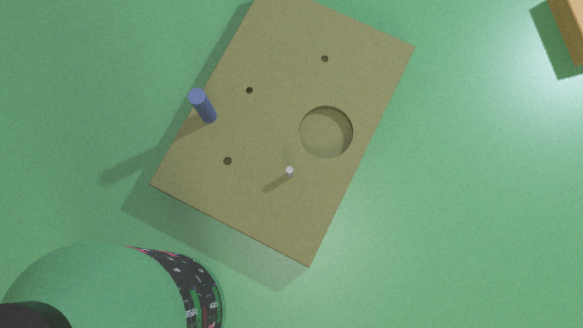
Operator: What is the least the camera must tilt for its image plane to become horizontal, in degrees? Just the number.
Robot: 11
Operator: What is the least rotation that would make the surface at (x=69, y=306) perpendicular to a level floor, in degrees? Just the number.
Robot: 30
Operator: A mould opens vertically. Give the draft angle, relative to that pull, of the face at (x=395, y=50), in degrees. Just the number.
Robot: 90
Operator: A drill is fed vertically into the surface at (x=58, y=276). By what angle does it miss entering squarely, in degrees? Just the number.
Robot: 60
